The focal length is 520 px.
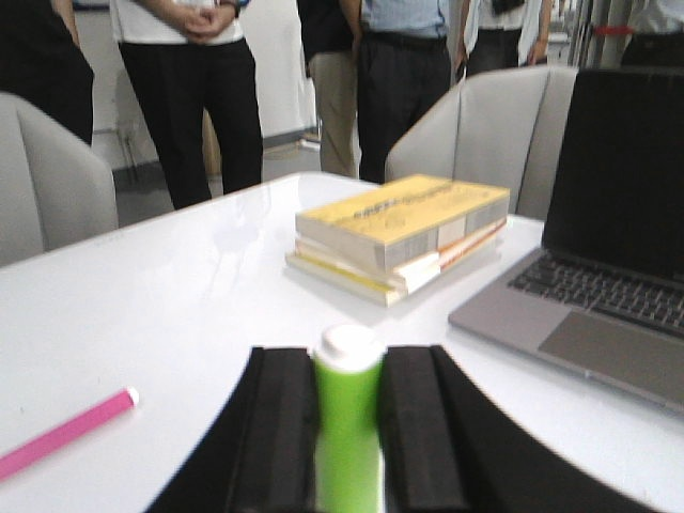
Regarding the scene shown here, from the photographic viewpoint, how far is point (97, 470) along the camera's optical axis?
34.3cm

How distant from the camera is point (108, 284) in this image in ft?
1.897

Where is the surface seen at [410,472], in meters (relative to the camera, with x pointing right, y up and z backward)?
(0.011, -0.034, -0.079)

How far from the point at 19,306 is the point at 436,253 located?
16.90 inches

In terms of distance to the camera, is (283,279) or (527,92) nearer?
(283,279)

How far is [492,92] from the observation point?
98.0cm

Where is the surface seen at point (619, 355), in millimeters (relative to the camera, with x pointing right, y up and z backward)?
(221, -88, -419)

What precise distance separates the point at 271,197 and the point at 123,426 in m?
0.504

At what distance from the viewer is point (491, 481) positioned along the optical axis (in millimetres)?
72

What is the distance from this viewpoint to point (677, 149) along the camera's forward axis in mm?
500

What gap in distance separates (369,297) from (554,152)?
1.923 ft

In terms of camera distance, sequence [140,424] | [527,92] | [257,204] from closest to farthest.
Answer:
[140,424] < [257,204] < [527,92]

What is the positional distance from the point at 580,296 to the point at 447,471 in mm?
474

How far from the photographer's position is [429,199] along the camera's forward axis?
602 mm

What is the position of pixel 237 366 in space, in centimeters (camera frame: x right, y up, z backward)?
(-8.4, -10.1, -43.8)

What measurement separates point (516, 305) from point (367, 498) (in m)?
0.406

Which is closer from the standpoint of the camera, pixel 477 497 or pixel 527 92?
pixel 477 497

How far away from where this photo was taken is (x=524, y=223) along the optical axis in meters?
0.695

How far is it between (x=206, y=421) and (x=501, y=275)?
0.326 meters

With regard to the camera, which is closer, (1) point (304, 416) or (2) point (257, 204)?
(1) point (304, 416)

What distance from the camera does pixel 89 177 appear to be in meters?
1.018

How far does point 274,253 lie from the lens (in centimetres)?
64.0

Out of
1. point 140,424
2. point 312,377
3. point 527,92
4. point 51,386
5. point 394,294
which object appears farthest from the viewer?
point 527,92
